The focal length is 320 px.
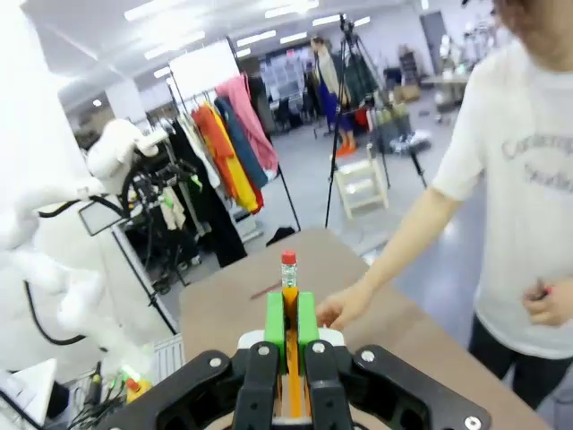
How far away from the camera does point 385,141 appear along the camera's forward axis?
4110mm

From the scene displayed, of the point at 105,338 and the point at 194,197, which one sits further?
the point at 194,197

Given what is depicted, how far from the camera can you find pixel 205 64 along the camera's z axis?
4.032 m

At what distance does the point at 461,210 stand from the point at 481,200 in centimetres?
25.7

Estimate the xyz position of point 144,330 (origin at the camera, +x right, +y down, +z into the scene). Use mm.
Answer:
(-942, 692, 1936)

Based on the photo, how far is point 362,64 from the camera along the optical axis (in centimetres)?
400.6

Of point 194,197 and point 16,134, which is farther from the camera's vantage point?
point 194,197

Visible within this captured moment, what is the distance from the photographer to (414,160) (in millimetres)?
2346

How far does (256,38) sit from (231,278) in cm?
565.8

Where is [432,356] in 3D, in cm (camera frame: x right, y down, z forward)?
(30.7, 27.7, 60.1)

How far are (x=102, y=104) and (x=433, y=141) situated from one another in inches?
225.14

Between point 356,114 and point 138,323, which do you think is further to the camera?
point 356,114

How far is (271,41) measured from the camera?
5.492 m

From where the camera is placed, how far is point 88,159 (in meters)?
0.756

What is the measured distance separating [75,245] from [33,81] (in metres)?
1.037

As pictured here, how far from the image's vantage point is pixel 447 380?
21.23 inches

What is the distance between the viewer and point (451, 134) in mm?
4169
